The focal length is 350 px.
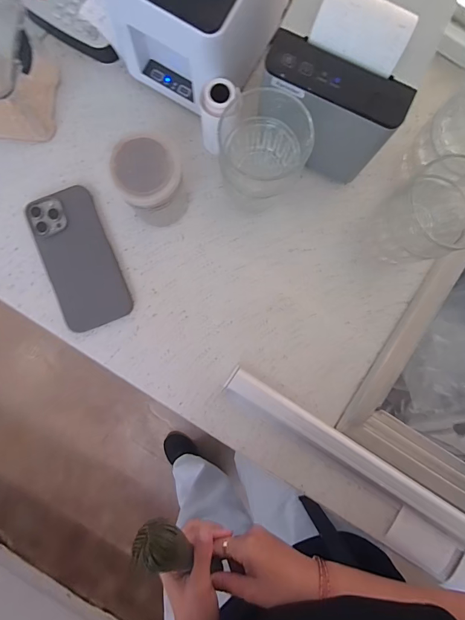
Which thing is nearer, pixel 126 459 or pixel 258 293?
pixel 258 293

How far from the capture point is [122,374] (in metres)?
0.411

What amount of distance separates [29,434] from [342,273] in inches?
46.99

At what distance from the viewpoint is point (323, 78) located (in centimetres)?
30.3

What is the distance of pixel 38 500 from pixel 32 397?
13.09 inches

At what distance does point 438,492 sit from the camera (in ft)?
1.304

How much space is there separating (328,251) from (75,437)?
112.5 centimetres

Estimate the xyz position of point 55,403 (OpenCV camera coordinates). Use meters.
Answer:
(-0.606, 0.320, 1.189)

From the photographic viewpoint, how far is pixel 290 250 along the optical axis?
0.424m

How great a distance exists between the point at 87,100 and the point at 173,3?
0.172 m

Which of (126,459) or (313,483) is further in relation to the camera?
(126,459)

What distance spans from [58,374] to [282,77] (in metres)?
1.180

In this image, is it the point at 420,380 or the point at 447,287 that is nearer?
the point at 447,287

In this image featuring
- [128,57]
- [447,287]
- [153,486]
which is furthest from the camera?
[153,486]

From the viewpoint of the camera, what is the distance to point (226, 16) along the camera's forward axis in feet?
0.988

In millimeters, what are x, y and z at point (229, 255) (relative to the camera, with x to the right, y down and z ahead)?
(-3, -66, 420)

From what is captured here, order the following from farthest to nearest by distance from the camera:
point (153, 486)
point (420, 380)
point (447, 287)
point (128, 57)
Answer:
1. point (153, 486)
2. point (420, 380)
3. point (447, 287)
4. point (128, 57)

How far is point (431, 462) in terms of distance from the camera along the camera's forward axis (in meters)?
0.420

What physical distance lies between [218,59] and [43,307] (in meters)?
0.323

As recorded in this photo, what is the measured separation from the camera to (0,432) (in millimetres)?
1148

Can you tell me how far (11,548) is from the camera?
1.103 m

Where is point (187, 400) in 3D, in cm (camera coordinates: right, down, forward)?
(-5.3, 10.7, 41.0)

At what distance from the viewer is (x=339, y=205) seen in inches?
16.76
